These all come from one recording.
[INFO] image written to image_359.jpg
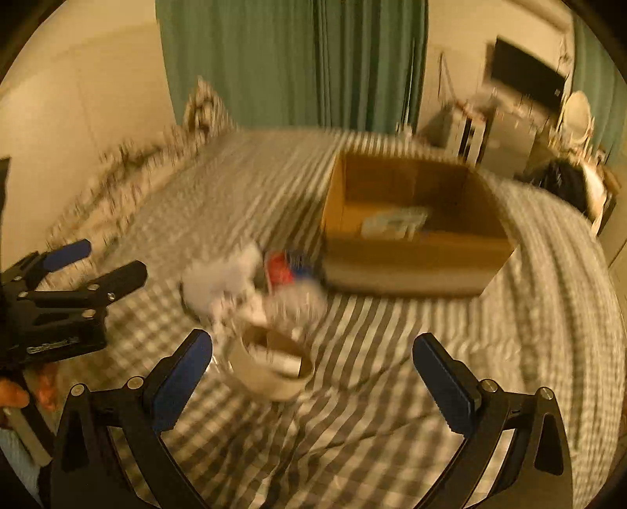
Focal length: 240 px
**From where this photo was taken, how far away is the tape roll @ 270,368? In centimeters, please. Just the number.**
21.0

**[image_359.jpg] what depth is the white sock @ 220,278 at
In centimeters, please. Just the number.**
26.5

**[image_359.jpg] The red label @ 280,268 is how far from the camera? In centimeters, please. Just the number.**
28.0

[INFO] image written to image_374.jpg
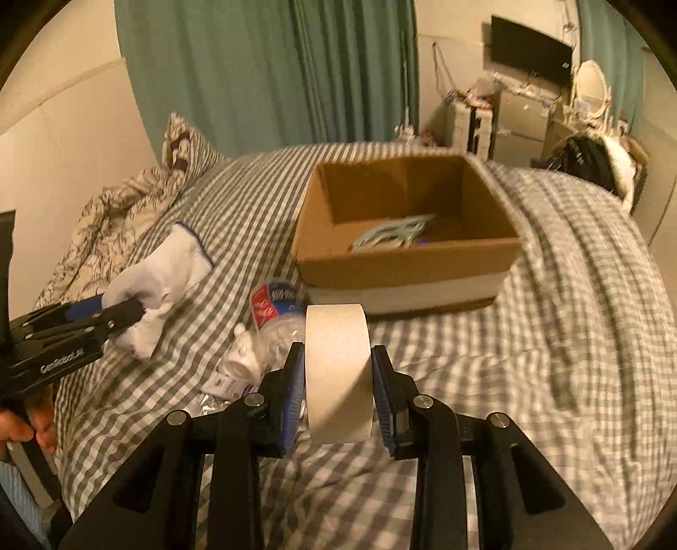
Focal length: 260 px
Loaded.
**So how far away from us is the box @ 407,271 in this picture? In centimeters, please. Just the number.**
22.6

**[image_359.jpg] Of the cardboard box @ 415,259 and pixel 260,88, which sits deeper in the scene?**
pixel 260,88

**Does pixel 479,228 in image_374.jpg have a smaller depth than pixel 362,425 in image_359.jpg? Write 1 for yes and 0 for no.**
0

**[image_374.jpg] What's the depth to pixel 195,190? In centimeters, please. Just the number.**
56.3

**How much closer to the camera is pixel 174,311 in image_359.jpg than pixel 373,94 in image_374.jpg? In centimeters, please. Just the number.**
139.6

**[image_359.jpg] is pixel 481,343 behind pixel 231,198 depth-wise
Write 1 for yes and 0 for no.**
0

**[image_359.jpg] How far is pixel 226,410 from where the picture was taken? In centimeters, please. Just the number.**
19.5

